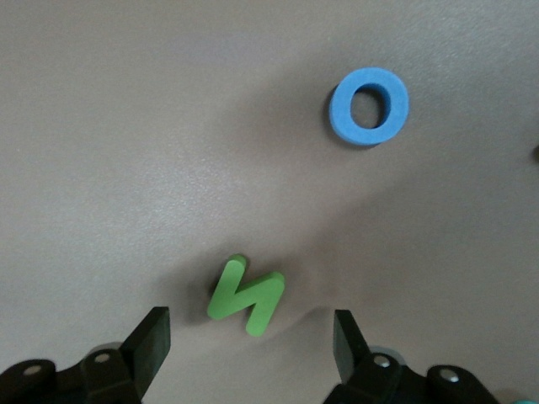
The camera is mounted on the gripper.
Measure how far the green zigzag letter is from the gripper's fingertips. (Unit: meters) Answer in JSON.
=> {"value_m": 0.023}
